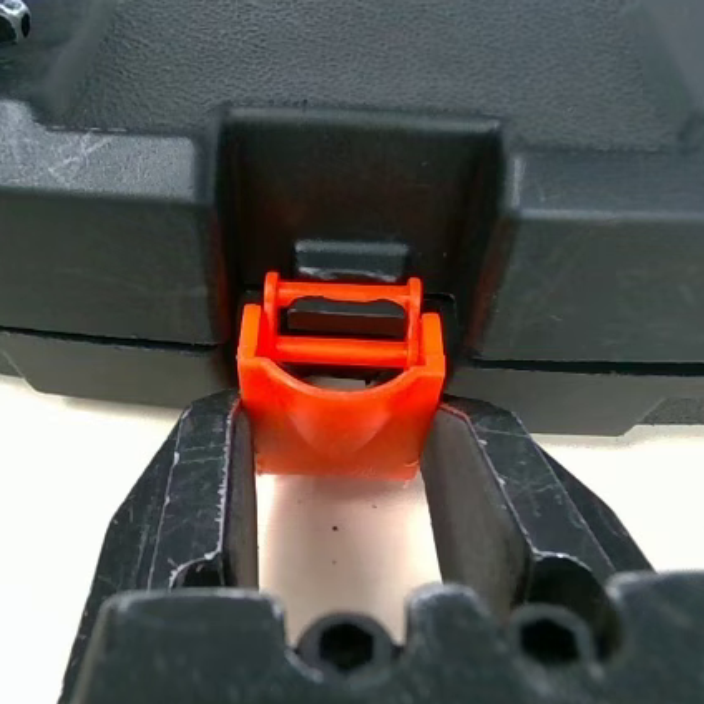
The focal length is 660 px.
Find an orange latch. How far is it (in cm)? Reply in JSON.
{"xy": [317, 430], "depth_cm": 9.8}
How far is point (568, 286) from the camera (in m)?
0.082
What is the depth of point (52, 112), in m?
0.081
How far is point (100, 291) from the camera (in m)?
0.092
